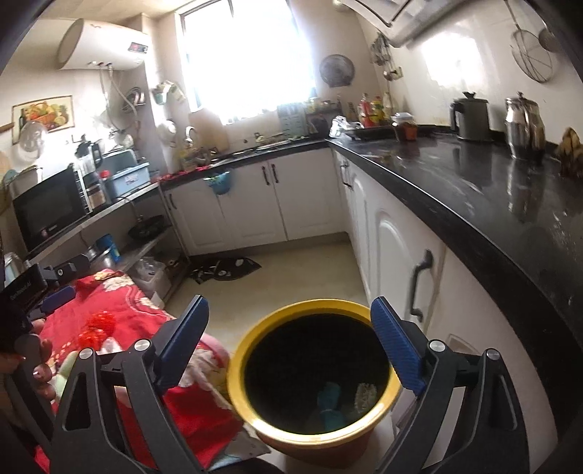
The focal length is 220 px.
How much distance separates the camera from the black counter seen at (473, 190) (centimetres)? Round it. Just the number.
16
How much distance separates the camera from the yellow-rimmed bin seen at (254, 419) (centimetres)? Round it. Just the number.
23
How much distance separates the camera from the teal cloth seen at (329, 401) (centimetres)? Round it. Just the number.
39
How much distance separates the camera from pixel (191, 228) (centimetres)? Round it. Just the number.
163
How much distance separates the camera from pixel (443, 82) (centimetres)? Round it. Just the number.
65
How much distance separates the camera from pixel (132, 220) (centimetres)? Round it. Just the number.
153
